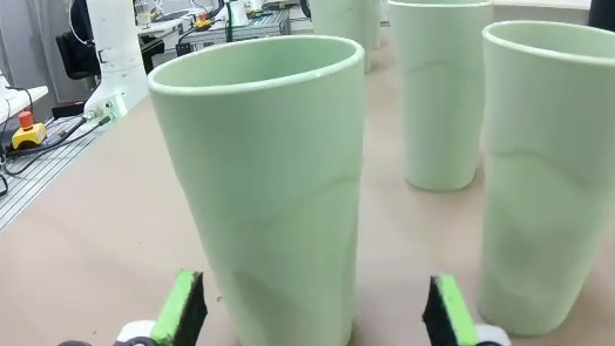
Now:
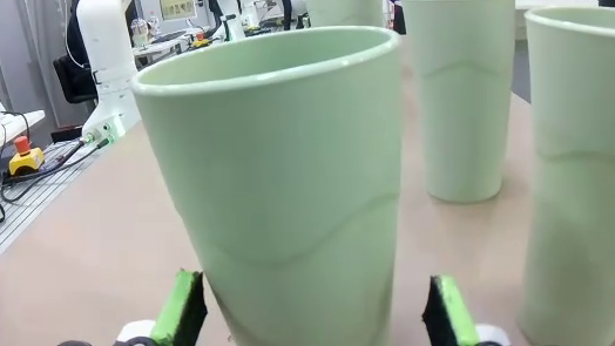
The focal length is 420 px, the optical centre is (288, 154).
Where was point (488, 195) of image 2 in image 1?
[462, 184]
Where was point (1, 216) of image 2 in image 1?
[4, 188]
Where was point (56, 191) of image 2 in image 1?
[58, 166]
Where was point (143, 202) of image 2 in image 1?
[145, 178]
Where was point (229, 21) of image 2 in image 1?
[232, 3]
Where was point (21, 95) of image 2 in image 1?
[22, 69]
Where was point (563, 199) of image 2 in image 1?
[511, 193]
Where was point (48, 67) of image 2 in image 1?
[50, 41]
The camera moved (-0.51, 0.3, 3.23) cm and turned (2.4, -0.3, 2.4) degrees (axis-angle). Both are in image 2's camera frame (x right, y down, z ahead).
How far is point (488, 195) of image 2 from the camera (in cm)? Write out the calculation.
In image 1: (462, 184)
Lens distortion: too large to triangulate
Estimated depth ≈ 31.2 cm
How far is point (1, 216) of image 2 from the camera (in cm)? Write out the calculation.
In image 1: (4, 188)
Lens distortion: too large to triangulate
Estimated depth ≈ 74.3 cm
